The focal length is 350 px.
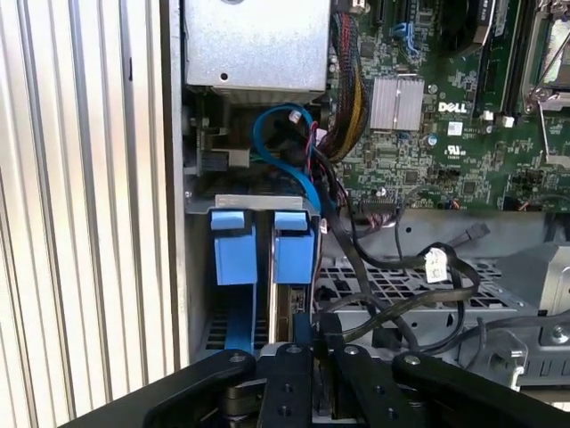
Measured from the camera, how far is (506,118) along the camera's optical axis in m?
0.30

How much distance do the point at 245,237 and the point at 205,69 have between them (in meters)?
0.08

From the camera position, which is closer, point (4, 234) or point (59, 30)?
point (59, 30)

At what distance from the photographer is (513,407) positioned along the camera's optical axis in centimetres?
8.0

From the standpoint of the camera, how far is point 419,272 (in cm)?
33.8

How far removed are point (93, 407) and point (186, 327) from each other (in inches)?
11.72

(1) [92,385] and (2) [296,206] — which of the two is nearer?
(2) [296,206]

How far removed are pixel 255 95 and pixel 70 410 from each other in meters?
0.40

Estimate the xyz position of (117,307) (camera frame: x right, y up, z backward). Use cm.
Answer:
(-17.1, -9.0, -35.5)

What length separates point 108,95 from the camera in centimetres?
30.8

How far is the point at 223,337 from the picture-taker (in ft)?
0.85

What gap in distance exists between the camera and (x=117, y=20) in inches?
11.61

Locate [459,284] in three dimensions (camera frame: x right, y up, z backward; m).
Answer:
(0.132, -0.051, -0.266)

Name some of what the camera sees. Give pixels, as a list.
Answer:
- blue cable [296,171]

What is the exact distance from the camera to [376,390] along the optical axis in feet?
0.29

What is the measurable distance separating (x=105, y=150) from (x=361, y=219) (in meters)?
0.24

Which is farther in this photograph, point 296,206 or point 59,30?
point 59,30

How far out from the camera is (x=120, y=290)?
0.35 meters
